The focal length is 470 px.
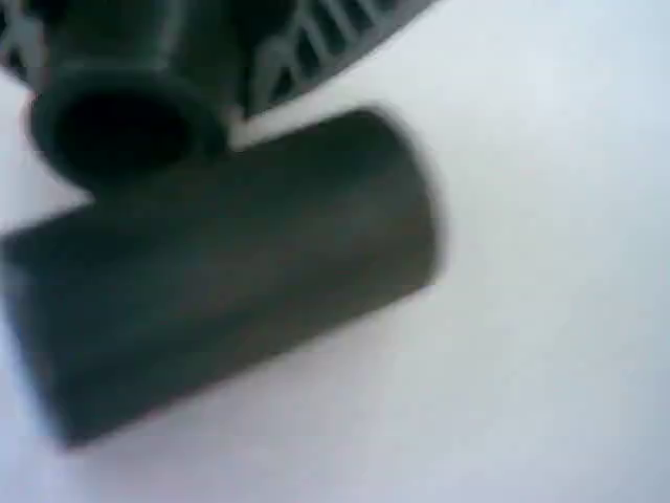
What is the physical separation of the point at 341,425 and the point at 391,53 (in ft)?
0.210

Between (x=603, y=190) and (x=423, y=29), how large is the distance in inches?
1.71

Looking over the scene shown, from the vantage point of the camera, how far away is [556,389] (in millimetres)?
74

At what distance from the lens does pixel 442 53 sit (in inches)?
3.47

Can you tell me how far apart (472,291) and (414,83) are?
3.8 centimetres

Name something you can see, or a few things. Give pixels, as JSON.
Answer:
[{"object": "dark flanged sleeve", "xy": [115, 131]}]

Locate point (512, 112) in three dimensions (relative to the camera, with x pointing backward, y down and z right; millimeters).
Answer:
(-86, -24, 33)

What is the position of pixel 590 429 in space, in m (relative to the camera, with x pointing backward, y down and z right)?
(-0.073, 0.028, 0.040)

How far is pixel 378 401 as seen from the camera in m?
0.070

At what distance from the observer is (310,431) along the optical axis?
0.224 feet

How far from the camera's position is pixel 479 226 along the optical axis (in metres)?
0.079

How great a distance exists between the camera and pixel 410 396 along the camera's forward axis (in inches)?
2.79

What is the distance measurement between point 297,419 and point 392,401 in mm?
14

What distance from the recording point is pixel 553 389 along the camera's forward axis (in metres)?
0.074

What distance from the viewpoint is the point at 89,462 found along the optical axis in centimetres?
6.4
